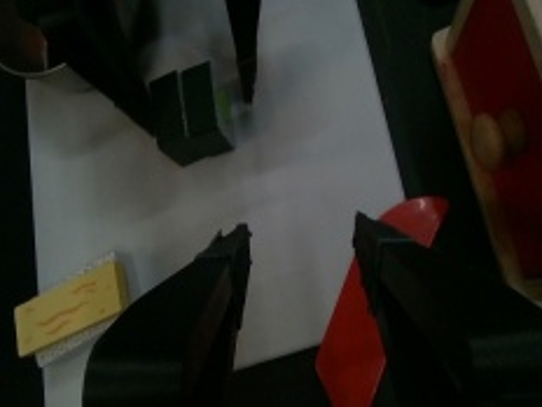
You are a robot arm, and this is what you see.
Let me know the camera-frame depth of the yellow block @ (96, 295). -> 24.0 cm.
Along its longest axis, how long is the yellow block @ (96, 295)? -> 7.7 cm.
